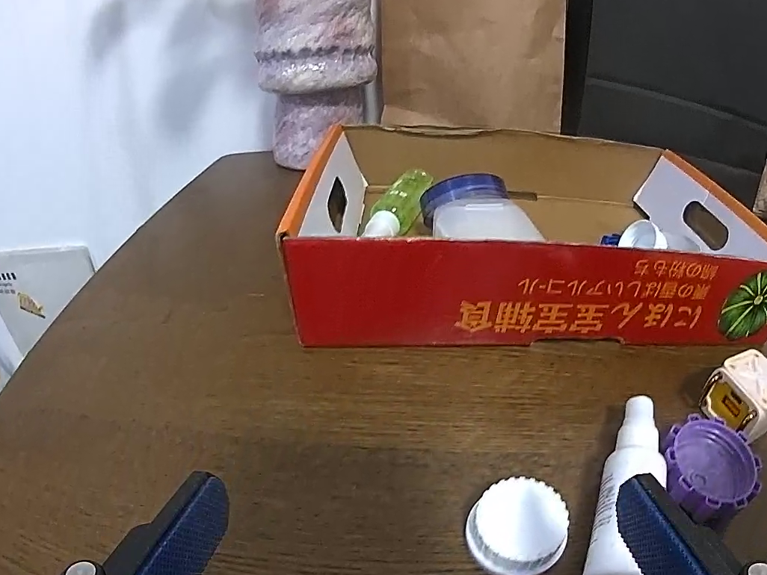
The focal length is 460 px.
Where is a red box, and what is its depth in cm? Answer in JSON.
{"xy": [413, 290], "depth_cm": 22.6}
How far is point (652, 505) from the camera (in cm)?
8.8
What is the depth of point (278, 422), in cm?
21.1
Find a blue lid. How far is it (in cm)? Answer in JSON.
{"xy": [467, 185], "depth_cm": 29.8}
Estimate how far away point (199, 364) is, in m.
0.239
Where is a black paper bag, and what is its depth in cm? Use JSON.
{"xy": [675, 27], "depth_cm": 33.5}
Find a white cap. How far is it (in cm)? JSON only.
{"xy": [384, 222], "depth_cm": 31.7}
